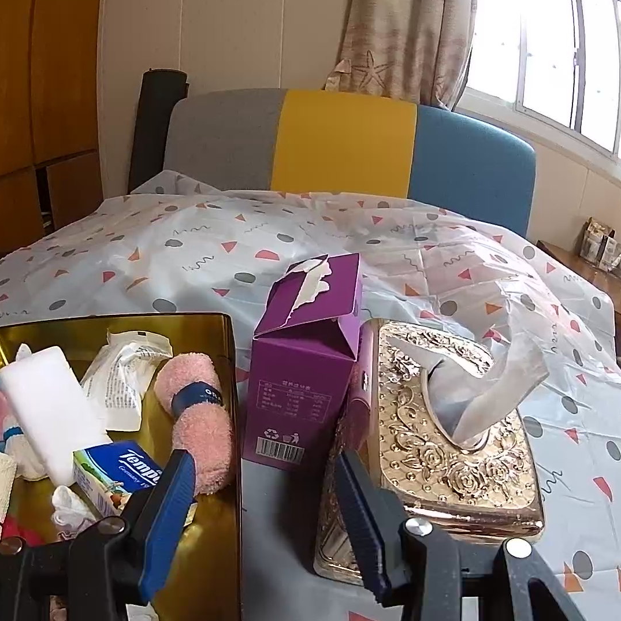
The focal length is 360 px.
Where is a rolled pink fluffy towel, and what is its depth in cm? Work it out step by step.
Pixel: (199, 420)
Opposite edges: (171, 432), (229, 414)
Apparent size = sqrt((229 - 171)^2 + (432 - 414)^2) = 61 px
Physical size: about 4.1 cm
Depth = focal length * physical size / apparent size = 360 * 4.1 / 61 = 24.2 cm
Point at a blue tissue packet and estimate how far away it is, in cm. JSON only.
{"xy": [115, 471], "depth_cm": 20.4}
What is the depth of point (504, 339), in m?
0.38
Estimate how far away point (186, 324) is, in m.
0.34
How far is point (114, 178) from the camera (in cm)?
135.1
